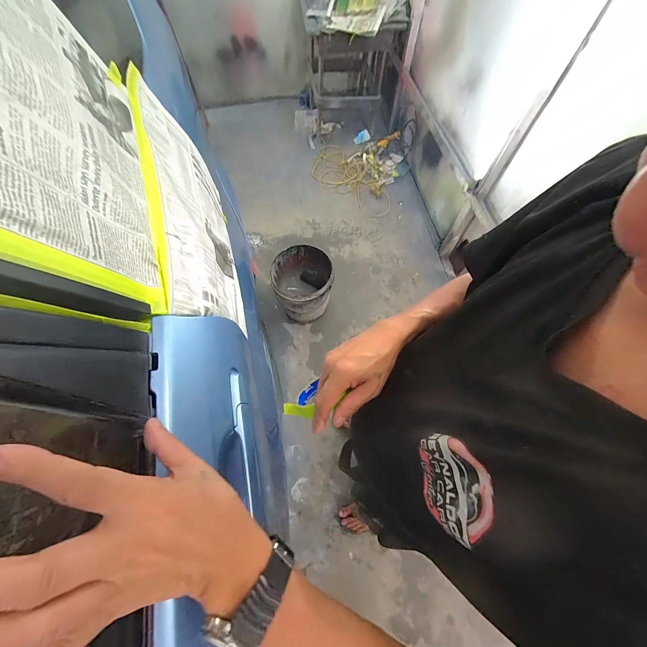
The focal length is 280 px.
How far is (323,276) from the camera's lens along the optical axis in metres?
1.522

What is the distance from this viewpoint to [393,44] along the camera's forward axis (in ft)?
5.205

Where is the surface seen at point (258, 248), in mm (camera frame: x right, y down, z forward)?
(-420, -484, 1810)

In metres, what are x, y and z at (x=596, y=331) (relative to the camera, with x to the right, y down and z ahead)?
(0.161, 0.005, 0.167)

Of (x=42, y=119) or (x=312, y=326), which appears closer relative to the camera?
(x=42, y=119)

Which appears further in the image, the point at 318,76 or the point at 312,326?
the point at 318,76

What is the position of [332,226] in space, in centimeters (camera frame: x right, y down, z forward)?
(6.0, -65.5, 190.3)

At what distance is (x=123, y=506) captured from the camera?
0.167m

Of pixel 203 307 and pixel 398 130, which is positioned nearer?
pixel 203 307

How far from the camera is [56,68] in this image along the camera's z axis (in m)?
0.275

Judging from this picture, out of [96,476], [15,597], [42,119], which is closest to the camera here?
[15,597]

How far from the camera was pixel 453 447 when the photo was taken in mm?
217

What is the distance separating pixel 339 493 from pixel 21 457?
4.554ft

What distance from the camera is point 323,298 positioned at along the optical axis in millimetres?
1401

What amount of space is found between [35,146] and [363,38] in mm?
1913

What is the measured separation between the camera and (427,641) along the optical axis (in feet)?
3.556

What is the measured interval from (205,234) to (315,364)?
1.083m

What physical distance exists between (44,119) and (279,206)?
5.876 ft

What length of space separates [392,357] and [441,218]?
71.16 inches

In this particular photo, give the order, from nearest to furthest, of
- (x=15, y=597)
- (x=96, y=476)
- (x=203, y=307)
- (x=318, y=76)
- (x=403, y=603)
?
(x=15, y=597), (x=96, y=476), (x=203, y=307), (x=403, y=603), (x=318, y=76)

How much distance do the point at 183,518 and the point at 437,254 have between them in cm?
183.1

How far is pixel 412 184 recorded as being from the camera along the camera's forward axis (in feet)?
6.347

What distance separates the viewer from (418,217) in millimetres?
1884
